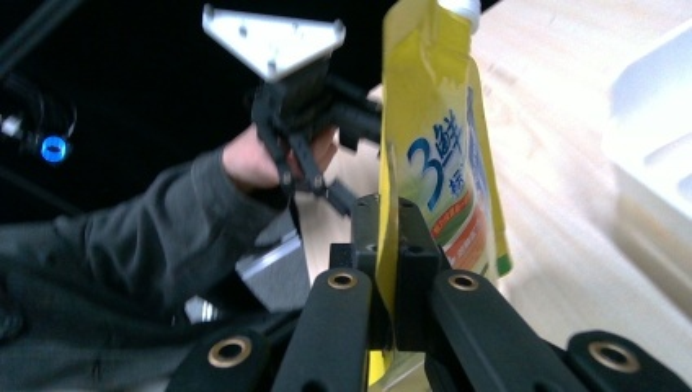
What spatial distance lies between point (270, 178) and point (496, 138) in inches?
8.85

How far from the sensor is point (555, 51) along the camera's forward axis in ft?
1.211

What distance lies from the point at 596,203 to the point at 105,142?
1.424 metres

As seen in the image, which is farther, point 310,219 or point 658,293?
point 310,219

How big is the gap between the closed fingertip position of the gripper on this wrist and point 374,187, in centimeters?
28.6

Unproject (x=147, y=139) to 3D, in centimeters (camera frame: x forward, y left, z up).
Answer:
(122.5, 68.7, 19.5)

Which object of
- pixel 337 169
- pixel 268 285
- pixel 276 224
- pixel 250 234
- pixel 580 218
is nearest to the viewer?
pixel 580 218

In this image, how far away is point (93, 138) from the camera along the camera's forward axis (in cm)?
121.6

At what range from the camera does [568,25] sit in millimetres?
382

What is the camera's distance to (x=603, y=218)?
24.8cm

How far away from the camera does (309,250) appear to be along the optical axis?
1.272 ft

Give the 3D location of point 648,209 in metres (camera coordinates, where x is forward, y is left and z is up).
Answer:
(0.225, -0.194, -0.009)

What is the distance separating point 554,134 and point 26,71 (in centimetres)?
140.8

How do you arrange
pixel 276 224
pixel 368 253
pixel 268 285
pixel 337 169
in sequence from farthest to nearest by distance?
pixel 276 224 > pixel 268 285 > pixel 337 169 > pixel 368 253

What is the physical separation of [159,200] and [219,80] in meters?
0.789

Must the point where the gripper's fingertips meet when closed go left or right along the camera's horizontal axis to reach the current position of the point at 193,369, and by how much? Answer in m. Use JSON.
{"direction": "left", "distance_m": 0.031}

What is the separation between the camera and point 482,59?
427 mm

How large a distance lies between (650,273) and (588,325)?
0.049 m

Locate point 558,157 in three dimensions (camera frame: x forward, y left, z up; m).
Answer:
(0.294, -0.178, 0.032)

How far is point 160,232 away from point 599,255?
1.340 ft

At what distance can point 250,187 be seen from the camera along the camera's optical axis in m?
0.371

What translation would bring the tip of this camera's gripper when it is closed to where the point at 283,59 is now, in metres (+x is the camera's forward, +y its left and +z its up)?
(0.123, 0.050, 0.097)

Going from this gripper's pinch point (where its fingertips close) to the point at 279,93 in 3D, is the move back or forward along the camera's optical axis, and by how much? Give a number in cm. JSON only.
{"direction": "forward", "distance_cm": 14.3}

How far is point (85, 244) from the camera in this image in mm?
417

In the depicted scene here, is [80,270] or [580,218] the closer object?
[580,218]

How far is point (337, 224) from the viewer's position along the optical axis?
38.9 cm

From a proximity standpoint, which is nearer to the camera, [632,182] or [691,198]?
[691,198]
